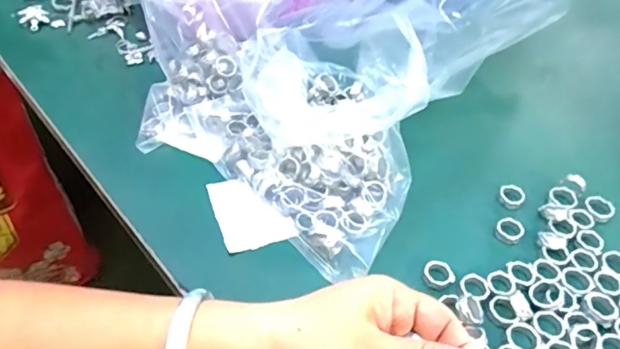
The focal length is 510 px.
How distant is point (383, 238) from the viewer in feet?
1.248

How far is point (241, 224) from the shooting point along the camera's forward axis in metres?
0.399

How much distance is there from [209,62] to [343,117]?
0.455ft

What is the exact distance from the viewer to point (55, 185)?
1.034m

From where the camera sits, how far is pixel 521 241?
1.321ft

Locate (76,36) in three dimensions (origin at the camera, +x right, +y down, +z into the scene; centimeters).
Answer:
(-25.4, -15.1, 55.9)

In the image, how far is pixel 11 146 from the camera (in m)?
0.992

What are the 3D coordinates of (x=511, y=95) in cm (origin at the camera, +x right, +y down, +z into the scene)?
(21.1, -8.3, 53.8)

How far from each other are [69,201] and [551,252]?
960 mm

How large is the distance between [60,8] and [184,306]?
0.457 metres

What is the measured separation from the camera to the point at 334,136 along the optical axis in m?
0.410

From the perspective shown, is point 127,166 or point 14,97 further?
point 14,97

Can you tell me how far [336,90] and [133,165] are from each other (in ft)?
0.617

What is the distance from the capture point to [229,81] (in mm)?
469

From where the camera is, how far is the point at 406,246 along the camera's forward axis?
0.383 metres

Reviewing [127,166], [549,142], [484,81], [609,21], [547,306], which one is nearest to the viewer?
[547,306]

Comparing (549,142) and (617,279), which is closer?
(617,279)

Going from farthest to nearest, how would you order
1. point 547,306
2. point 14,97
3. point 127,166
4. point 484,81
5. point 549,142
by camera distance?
point 14,97 → point 484,81 → point 549,142 → point 127,166 → point 547,306

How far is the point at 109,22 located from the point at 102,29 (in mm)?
13

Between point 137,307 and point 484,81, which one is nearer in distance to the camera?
point 137,307

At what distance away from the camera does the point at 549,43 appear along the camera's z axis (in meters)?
0.623

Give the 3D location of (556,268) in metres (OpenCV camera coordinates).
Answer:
(0.183, 0.069, 0.382)

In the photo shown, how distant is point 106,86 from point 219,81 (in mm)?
121
